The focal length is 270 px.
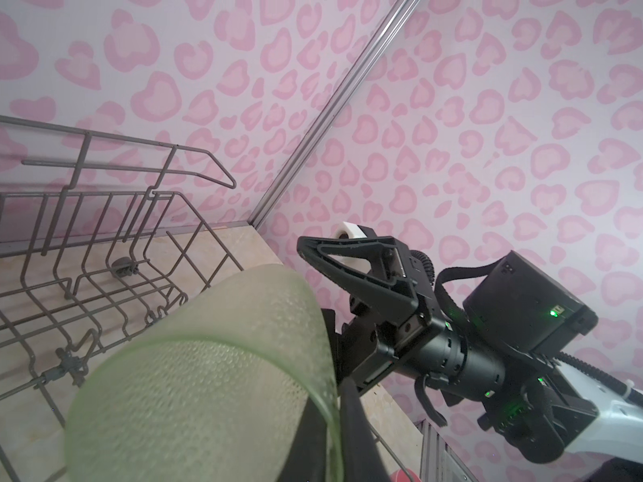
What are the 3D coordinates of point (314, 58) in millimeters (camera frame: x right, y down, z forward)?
(-12, -362, 573)

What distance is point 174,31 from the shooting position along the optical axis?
36.5cm

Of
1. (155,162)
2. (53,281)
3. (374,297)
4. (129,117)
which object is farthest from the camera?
(155,162)

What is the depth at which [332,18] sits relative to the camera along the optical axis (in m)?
0.527

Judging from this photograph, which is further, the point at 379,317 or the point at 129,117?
the point at 129,117

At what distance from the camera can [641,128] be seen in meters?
0.505

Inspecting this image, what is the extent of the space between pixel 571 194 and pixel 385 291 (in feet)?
2.140

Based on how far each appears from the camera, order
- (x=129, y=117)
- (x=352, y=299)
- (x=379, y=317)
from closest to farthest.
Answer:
(x=379, y=317) → (x=352, y=299) → (x=129, y=117)

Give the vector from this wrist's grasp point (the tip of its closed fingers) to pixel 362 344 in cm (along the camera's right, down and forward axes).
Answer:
(2.8, 2.1, 10.3)

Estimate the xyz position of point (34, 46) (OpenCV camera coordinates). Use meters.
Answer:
(-0.293, -0.187, 0.287)

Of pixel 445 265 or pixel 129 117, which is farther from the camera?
pixel 445 265

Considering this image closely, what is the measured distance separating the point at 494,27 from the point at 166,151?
0.720 m

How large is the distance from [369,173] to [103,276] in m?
0.593

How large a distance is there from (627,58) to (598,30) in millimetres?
76

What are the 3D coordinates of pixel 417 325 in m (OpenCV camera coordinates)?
(0.064, 0.052, 0.175)

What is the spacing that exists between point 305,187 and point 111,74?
50.5 centimetres

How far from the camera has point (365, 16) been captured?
1.931 ft

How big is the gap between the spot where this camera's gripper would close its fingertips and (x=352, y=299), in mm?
148

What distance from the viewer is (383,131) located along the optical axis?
0.695 m

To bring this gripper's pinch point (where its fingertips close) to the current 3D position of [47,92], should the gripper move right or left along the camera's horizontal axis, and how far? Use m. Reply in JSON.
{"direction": "left", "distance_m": 0.314}

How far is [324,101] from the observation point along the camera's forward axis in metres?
0.700

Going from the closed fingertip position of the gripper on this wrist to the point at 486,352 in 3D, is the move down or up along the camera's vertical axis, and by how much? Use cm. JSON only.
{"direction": "down", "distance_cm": 3.6}

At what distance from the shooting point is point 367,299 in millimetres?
167

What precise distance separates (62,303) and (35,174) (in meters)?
0.163

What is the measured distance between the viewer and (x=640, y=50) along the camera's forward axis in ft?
1.617

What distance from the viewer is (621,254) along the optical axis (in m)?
0.538

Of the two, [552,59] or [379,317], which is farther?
[552,59]
